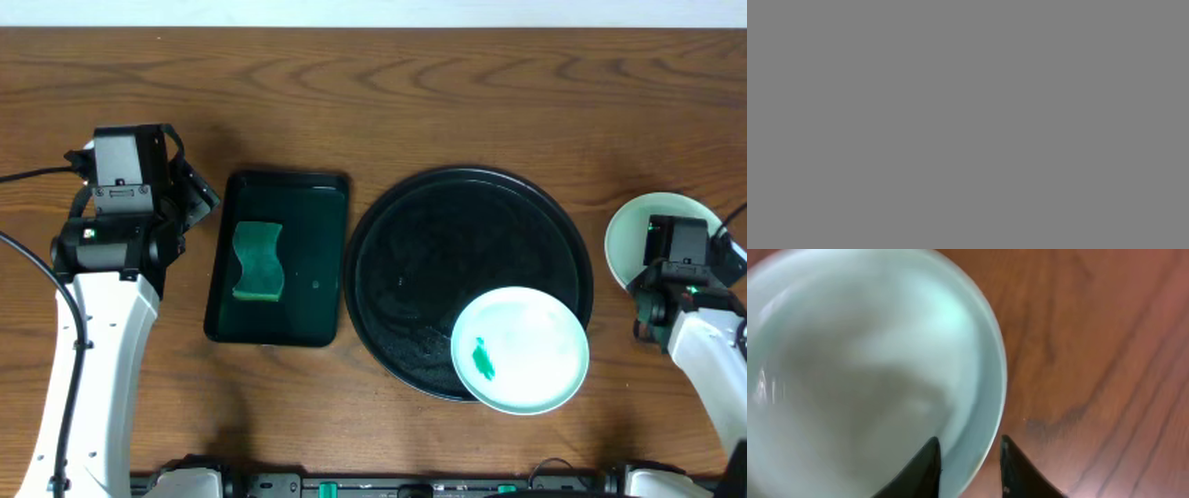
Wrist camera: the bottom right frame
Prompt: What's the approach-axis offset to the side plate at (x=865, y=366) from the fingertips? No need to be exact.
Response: Still 6 cm.

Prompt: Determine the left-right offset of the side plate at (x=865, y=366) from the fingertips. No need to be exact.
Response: For the side plate at (x=865, y=366): 7 cm left.

